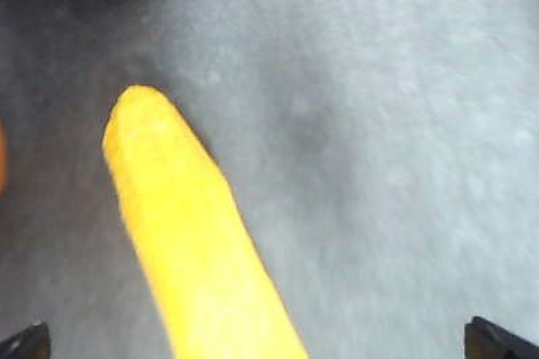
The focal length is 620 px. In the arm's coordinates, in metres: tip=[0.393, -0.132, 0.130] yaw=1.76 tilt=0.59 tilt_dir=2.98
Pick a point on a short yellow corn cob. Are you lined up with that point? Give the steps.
Short yellow corn cob: pixel (204, 268)
Where the gripper would land: (210, 338)
Error right in the image ≈ -0.002 m
Error up in the image ≈ 0.023 m
Image right, in the arm's axes = (cos(yaw), sin(yaw)) = (cos(1.76), sin(1.76)) = (-0.188, 0.982)
Image up, in the arm's axes = (-sin(yaw), cos(yaw)) = (-0.982, -0.188)
Move = error right × image right + error up × image up = -0.002 × (-0.188, 0.982) + 0.023 × (-0.982, -0.188) = (-0.022, -0.006) m
Goal = tip + move = (0.393, -0.132) + (-0.022, -0.006) = (0.371, -0.138) m
Length of the move = √((-0.022)² + (-0.006)²) = 0.023 m
Lined up (within 0.02 m)? 0.023 ≥ 0.02, so no
